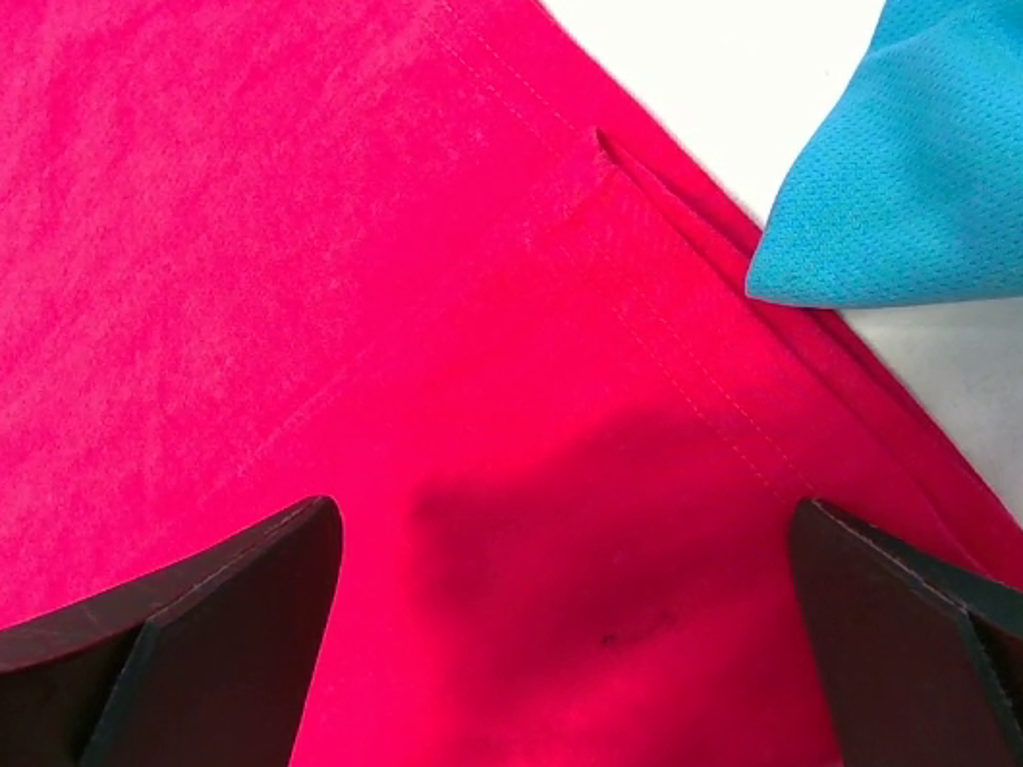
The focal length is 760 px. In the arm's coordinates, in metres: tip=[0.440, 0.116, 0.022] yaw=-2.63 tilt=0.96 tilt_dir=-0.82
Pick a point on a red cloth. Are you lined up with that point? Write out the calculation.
Red cloth: pixel (313, 223)
Spot straight below the gripper: (565, 501)
Offset right in the picture: about -0.064 m
Offset up in the picture: about 0.064 m
Picture right, in the arm's axes = (cos(yaw), sin(yaw)) = (cos(-2.63), sin(-2.63)) = (-0.872, -0.490)
Picture up, in the arm's axes = (-sin(yaw), cos(yaw)) = (0.490, -0.872)
Move = offset right * picture right + offset up * picture up = -0.064 * (-0.872, -0.490) + 0.064 * (0.490, -0.872) = (0.087, -0.024) m
Goal = tip + move = (0.440, 0.116) + (0.087, -0.024) = (0.527, 0.092) m
Length of the move = sqrt(0.087^2 + (-0.024)^2) = 0.090 m
Lined up (within 0.02 m)? 0.090 >= 0.02, so no
